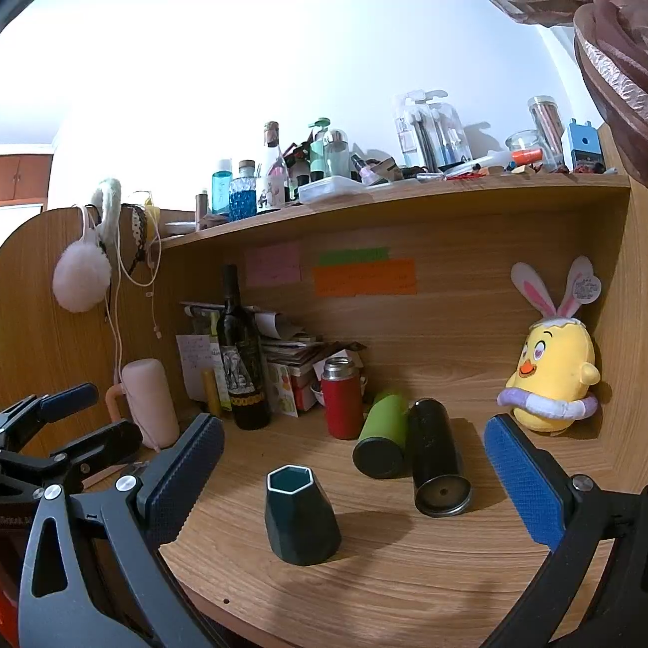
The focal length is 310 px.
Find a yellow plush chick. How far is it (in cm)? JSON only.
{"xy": [557, 358], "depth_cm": 36.5}
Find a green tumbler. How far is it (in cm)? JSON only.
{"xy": [380, 448], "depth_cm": 36.4}
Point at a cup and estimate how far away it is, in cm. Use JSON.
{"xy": [144, 386], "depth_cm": 41.8}
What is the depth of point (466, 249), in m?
0.514
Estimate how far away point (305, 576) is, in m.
0.221
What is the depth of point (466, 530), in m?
0.260
